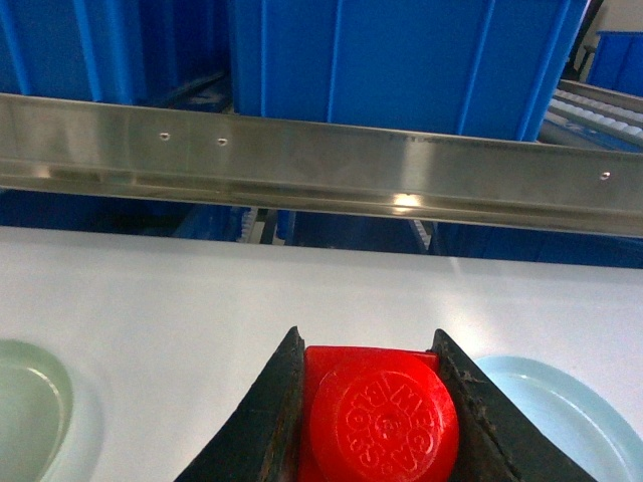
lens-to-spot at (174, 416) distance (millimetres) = 337
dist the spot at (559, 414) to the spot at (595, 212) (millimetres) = 239
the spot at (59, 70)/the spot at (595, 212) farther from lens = spot at (595, 212)
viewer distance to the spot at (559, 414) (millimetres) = 371
